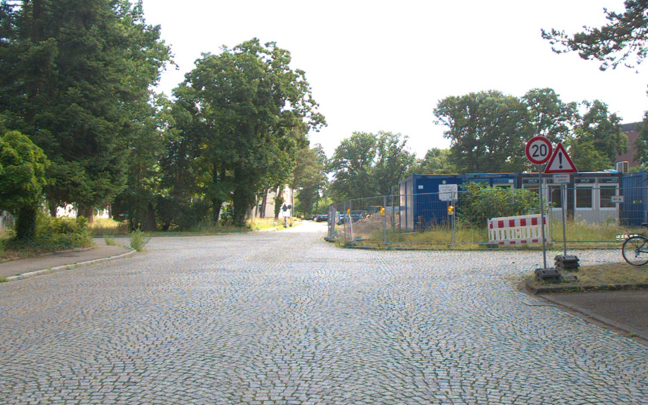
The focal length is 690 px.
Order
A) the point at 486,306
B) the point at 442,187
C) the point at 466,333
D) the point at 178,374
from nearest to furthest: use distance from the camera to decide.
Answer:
the point at 178,374 → the point at 466,333 → the point at 486,306 → the point at 442,187

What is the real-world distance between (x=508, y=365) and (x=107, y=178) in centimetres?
2322

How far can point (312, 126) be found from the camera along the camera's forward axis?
67743mm

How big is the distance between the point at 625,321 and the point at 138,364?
6.95 m

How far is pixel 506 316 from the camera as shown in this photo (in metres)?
10.4

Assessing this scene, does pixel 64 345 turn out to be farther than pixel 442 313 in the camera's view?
No

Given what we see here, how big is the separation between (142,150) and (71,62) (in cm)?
2768

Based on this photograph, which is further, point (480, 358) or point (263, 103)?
point (263, 103)

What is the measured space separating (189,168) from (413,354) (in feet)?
185

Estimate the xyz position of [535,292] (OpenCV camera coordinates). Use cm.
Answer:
(426, 172, 1381)

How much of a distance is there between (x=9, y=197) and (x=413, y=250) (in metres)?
14.2

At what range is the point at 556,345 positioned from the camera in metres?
8.15

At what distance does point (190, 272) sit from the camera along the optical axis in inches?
713

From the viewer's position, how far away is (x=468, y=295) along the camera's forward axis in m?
13.1

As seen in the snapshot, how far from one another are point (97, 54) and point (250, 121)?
3675cm

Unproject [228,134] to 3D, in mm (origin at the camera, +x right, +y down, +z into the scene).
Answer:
(-8788, -5944, 63393)

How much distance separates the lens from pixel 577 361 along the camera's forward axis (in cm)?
721

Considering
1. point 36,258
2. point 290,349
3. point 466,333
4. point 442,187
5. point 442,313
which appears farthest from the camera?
point 442,187

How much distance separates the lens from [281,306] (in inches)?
446

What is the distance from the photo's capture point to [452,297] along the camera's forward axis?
12.7m

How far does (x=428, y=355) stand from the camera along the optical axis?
737 cm

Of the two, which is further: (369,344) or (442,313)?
(442,313)

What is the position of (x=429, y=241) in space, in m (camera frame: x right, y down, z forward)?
(4.33, 1.53, 28.33)
